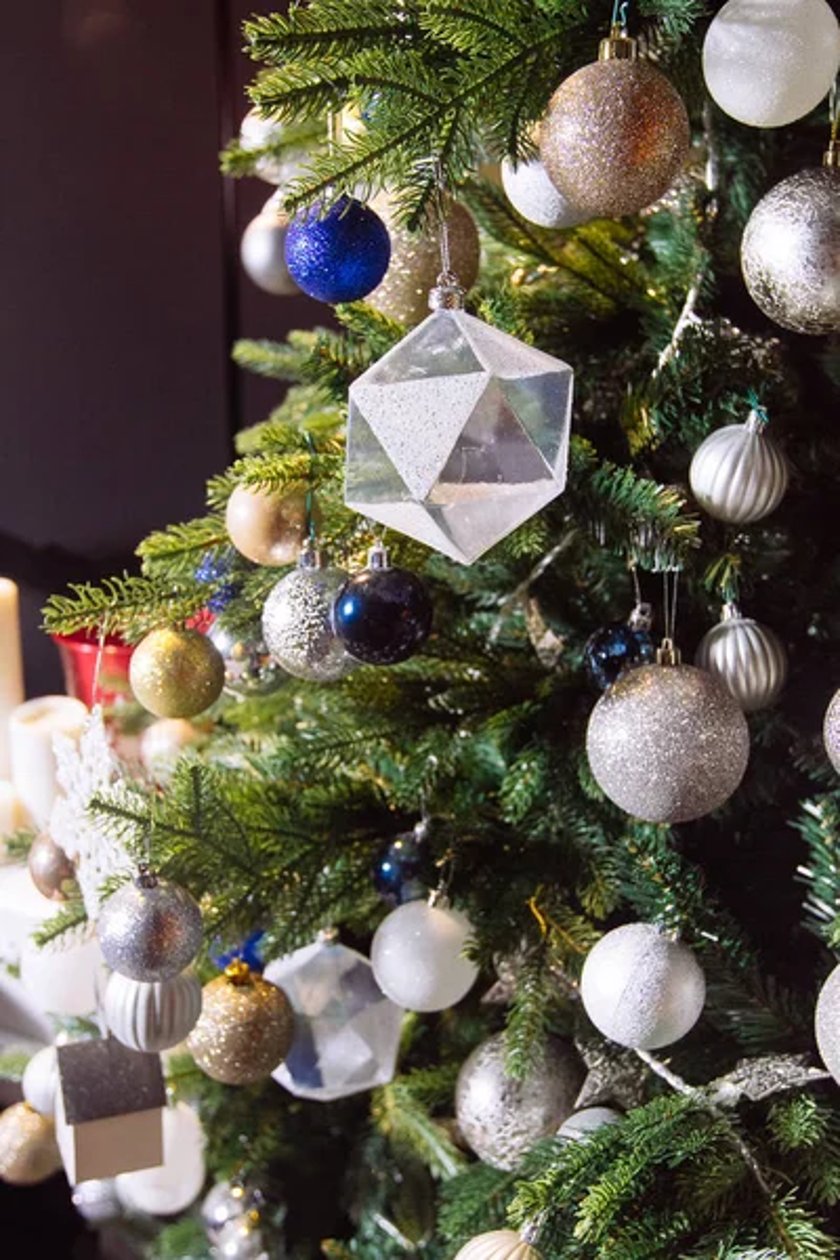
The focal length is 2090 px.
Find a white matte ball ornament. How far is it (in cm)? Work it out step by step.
Pixel: (641, 988)
Endpoints: (597, 943), (687, 1032)
Apparent size = √((687 - 597)² + (1032 - 943)²) = 127 px
Physical size ≈ 6.4 cm
Distance from the camera = focal length · physical size / apparent size = 2090 · 6.4 / 127 = 105.3 cm
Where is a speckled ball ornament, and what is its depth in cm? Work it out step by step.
Pixel: (614, 133)
Endpoints: (601, 217), (628, 38)
Apparent size = √((628 - 601)² + (217 - 38)²) = 181 px
Physical size ≈ 8.2 cm
Distance from the camera = focal length · physical size / apparent size = 2090 · 8.2 / 181 = 94.7 cm
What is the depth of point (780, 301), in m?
0.985
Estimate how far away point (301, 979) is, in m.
1.267
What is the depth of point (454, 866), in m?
1.197
